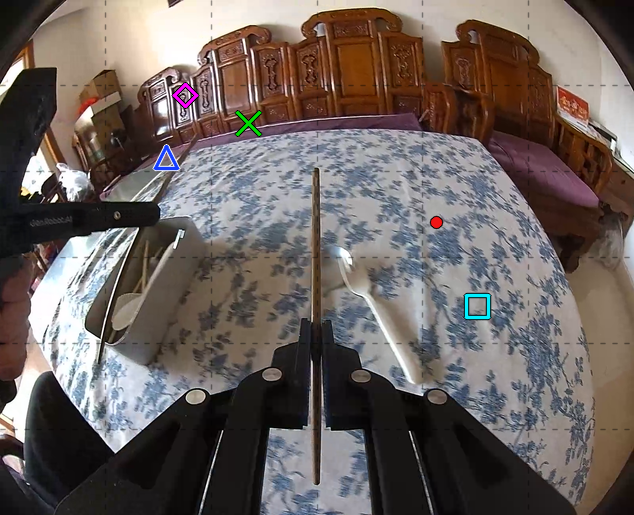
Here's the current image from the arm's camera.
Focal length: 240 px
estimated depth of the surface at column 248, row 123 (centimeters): 123.6
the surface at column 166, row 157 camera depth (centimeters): 124.8
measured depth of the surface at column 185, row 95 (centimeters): 118.1
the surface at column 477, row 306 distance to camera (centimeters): 21.2
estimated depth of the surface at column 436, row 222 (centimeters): 30.3
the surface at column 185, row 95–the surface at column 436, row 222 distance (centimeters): 176.9
